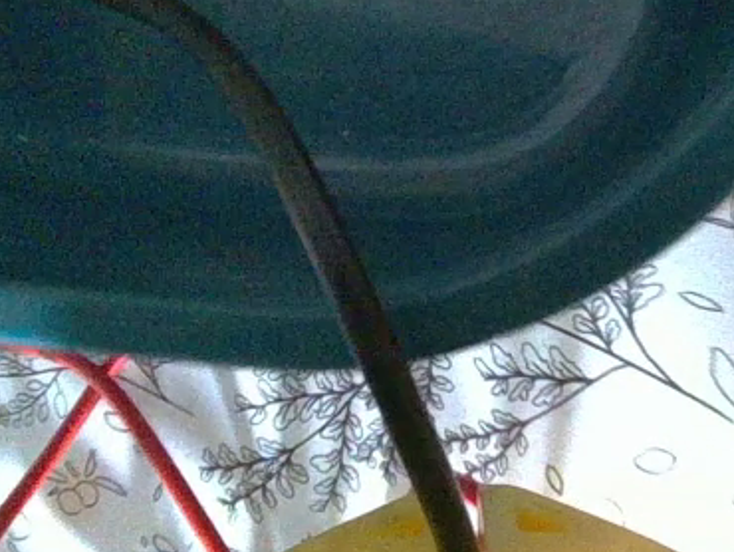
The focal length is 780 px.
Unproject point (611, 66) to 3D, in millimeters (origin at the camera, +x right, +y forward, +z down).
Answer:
(36, 110, -31)

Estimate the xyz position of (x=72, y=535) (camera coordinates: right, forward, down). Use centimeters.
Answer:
(-5.4, 15.4, 4.8)

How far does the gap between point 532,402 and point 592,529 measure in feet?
0.156

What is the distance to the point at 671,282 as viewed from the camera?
0.380ft

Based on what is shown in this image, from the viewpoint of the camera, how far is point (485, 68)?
11.9cm

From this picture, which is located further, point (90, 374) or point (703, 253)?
point (90, 374)

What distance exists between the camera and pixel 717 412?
116 millimetres

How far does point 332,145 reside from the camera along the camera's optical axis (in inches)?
5.04

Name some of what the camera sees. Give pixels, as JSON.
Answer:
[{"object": "black cable", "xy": [314, 225]}]

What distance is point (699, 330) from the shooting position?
0.378 feet

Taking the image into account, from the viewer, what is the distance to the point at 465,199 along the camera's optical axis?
0.385ft

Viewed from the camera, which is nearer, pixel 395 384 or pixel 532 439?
pixel 395 384

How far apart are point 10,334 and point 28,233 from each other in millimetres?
27

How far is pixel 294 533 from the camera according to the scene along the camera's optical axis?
14.0cm

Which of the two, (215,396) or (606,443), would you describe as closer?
(606,443)

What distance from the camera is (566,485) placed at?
124 millimetres

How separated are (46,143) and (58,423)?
0.052m
